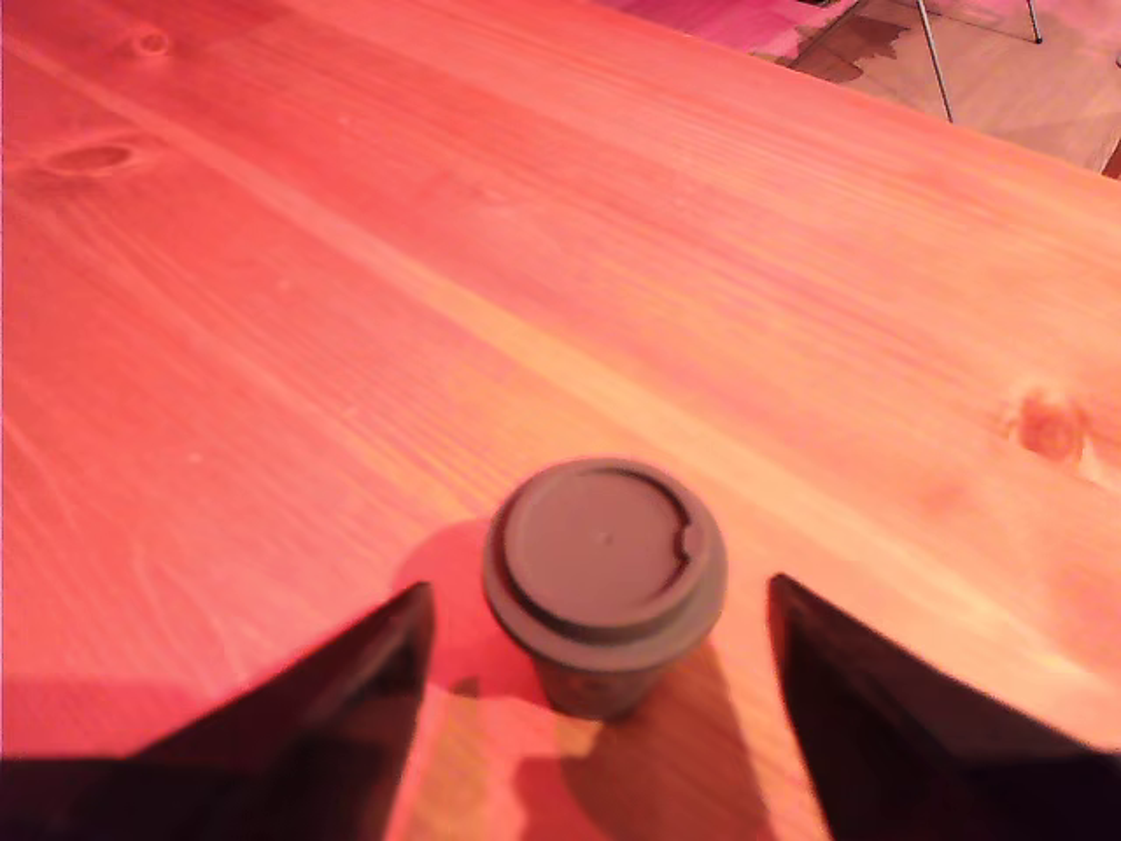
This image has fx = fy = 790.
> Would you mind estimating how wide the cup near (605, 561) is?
approximately 3.4 centimeters
